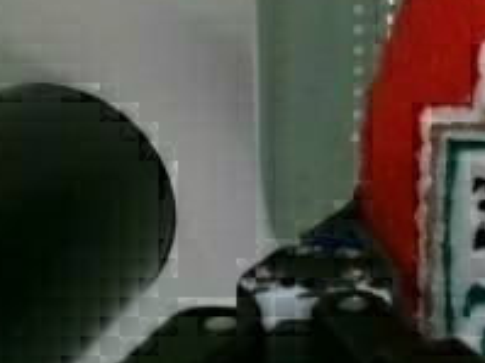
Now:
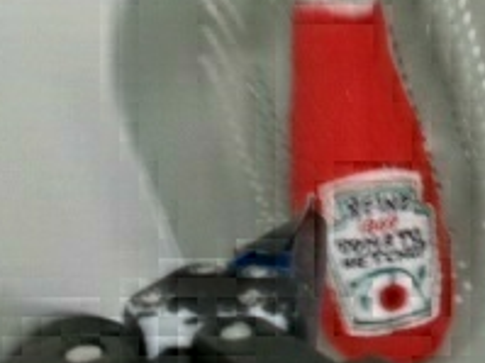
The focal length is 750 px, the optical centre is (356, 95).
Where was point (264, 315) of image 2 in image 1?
on the gripper
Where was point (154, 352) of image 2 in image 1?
on the gripper
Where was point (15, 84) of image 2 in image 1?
out of view
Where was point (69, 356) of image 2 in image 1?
on the gripper
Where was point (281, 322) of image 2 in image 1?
on the gripper
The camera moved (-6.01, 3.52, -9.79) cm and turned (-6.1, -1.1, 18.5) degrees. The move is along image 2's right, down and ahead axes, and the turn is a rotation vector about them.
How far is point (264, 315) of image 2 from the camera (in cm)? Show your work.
Same point in image 1: it moves with the camera, so can't triangulate
Depth by eye ≈ 10.7 cm
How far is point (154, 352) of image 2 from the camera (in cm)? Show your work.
Same point in image 1: it moves with the camera, so can't triangulate
Depth by eye ≈ 10.2 cm
